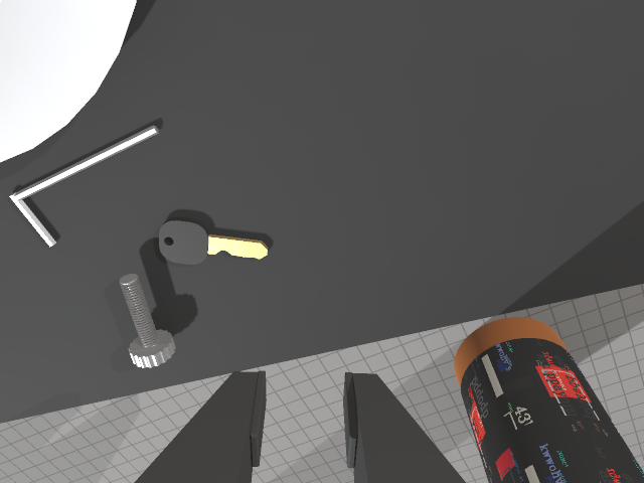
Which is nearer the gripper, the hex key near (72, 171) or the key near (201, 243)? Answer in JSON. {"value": "key"}
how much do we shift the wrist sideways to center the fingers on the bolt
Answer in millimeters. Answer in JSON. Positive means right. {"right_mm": -70}
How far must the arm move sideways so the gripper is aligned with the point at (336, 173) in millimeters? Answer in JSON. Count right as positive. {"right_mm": 11}
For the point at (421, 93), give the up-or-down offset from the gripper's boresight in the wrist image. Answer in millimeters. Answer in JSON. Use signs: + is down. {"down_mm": -53}
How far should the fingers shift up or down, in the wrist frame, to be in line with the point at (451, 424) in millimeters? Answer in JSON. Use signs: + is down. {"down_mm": 117}
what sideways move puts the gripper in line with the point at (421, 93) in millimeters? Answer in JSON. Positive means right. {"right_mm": 41}
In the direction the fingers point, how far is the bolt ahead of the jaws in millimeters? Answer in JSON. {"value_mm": 81}
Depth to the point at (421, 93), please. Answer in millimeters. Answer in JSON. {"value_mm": 189}
